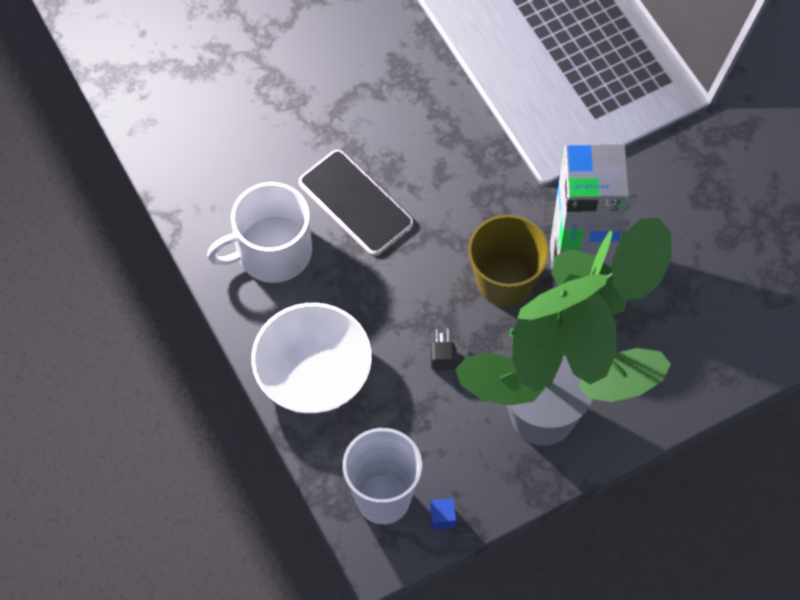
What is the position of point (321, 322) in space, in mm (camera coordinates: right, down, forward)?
(-91, 26, 2156)

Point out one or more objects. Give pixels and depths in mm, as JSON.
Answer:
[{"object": "block", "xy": [442, 514], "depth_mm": 2045}, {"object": "bowl", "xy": [311, 358], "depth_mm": 2151}]

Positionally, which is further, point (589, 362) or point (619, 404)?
point (619, 404)

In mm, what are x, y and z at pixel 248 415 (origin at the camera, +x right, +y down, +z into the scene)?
(-233, 178, 2867)

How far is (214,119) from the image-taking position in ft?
7.533

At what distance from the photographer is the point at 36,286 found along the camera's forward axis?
296.5 centimetres

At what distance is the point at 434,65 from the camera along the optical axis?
2.330 meters

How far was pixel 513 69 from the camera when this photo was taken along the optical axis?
2.312 meters

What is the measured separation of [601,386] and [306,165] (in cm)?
59.2

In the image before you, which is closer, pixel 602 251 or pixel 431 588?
pixel 602 251

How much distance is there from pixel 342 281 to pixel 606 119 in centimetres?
38.6

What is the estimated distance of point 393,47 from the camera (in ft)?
7.682

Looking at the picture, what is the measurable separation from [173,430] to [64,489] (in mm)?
186

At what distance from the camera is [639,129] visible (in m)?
2.274

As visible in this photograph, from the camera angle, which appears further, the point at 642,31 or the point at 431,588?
the point at 431,588

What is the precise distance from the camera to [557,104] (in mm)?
2290

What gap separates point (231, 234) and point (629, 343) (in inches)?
18.79

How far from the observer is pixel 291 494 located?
9.221 feet
